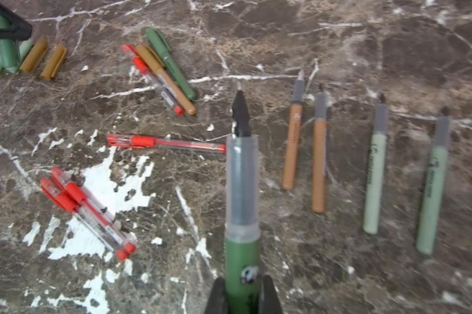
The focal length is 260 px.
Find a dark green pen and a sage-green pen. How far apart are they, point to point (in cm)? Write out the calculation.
Dark green pen: at (158, 43), depth ≈ 34.9 cm
Sage-green pen: at (439, 153), depth ≈ 21.6 cm
Difference across the image ≈ 30.4 cm
Depth difference = 34.9 - 21.6 = 13.3 cm
Distance = √(difference across the image² + depth difference²) = √(30.4² + 13.3²) = 33.2 cm
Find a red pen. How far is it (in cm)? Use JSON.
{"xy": [132, 141], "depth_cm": 29.8}
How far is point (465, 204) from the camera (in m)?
0.21
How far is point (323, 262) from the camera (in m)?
0.21
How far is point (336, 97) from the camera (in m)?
0.27
